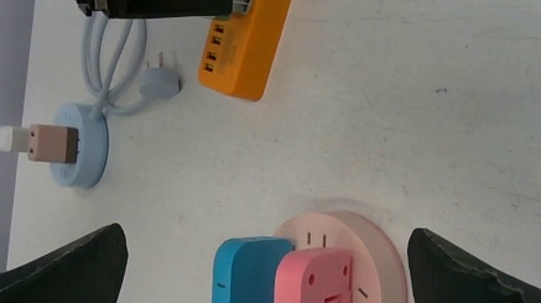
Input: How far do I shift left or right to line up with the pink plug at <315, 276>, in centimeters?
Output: 2.1 right
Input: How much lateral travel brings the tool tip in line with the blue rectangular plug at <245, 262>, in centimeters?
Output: 1.8 left
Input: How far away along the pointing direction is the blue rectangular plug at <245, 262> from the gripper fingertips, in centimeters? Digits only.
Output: 6.1
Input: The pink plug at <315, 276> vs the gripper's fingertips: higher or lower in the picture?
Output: lower
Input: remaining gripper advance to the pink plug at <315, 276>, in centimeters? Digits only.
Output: 4.0
